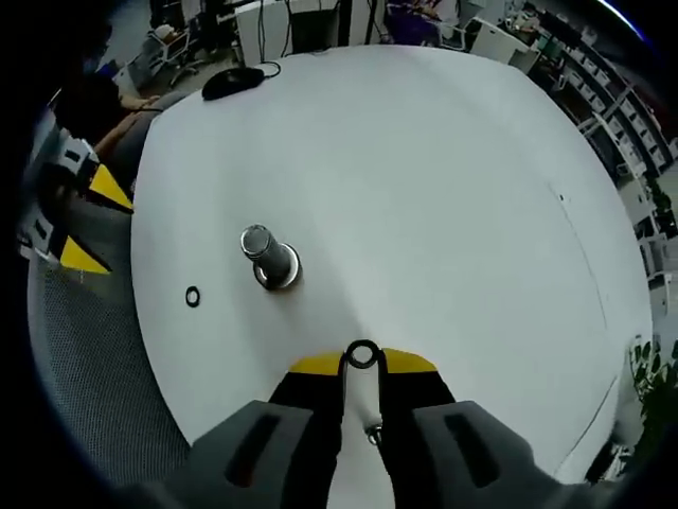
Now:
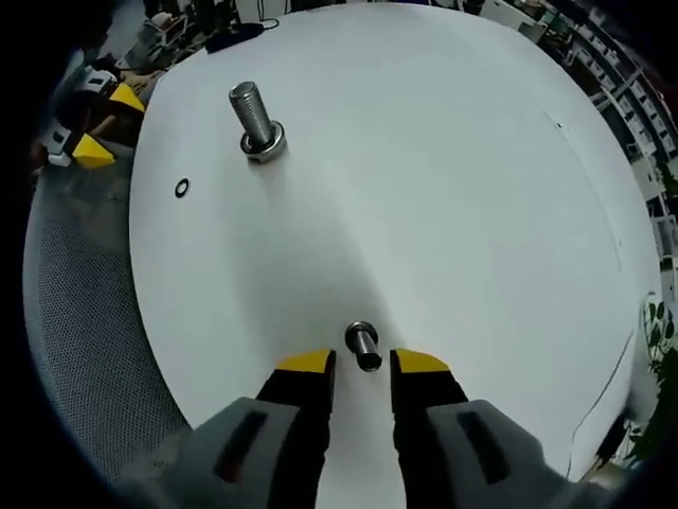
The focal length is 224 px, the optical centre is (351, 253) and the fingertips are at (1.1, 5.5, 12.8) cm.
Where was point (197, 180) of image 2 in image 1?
[208, 291]
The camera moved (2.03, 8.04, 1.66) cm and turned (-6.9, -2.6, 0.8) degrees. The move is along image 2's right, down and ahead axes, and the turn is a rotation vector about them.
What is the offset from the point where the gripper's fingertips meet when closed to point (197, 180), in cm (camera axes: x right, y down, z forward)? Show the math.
Same point in image 1: (208, 291)
Lens distortion: too large to triangulate
Depth by eye: about 16.0 cm
Right of the camera: about -14.0 cm
Down from the camera: about -6.6 cm
From the fingertips = (right, down, depth) - fingertips = (-14.0, -6.6, 16.0) - (1.1, 5.5, 12.8) = (-15.1, -12.1, 3.2) cm
Between the fingers? no
